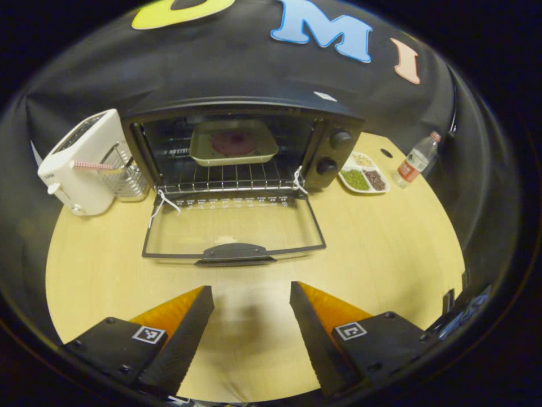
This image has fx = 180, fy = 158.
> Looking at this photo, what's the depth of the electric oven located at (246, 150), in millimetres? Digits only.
324
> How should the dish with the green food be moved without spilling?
Grip it by the rim and keep it level while moving it slowly.
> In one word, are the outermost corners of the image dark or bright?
Dark
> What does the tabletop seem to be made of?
Light-colored wood
